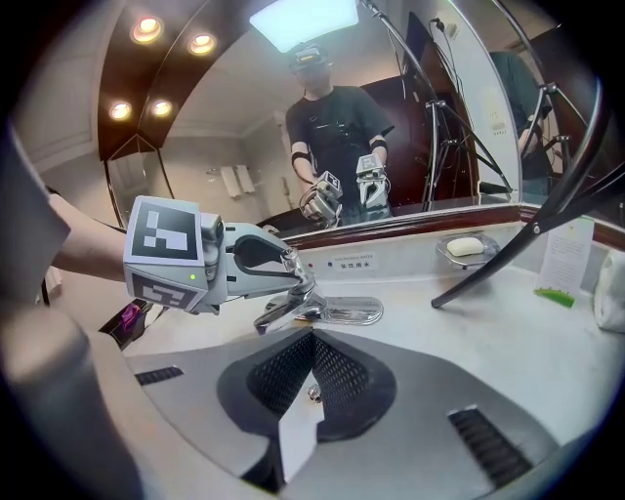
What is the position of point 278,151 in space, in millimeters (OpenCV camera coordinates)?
(-445, -1277, 1653)

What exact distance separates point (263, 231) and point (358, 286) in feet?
0.767

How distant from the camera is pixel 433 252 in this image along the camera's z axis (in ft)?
0.772

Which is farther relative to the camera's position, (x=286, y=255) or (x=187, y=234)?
(x=286, y=255)

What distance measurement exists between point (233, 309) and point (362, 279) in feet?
1.216

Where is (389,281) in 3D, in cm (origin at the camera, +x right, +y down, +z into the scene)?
(16.3, 6.5, 29.6)

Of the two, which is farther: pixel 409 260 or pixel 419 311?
pixel 409 260

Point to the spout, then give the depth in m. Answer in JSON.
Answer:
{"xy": [284, 313], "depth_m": 0.195}

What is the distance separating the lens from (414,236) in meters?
0.239

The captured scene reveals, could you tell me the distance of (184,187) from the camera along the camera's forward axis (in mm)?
1074

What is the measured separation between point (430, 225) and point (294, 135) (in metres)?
0.843

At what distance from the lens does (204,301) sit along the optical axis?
4.70 inches

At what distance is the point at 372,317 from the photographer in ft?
0.760

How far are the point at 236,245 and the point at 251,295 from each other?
65 millimetres

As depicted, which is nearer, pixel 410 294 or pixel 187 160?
pixel 410 294

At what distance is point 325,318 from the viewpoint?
0.264m

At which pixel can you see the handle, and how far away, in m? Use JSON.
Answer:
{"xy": [293, 267], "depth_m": 0.206}

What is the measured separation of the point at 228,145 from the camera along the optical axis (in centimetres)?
147.8

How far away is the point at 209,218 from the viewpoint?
0.136 metres
